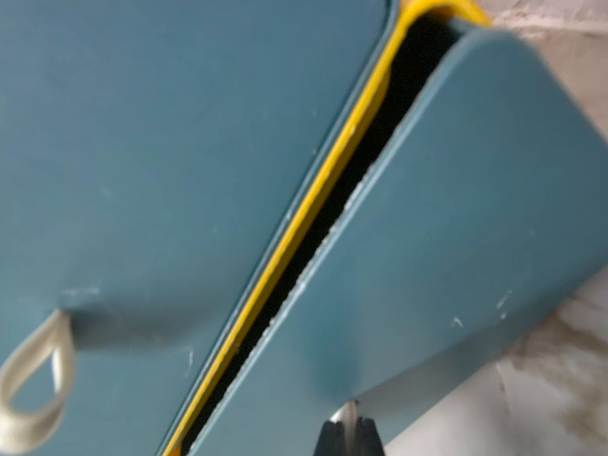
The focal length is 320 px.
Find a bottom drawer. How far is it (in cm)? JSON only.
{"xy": [444, 241], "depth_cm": 6.5}
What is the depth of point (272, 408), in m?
0.091
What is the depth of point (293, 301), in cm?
6.5
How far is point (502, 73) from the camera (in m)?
0.047
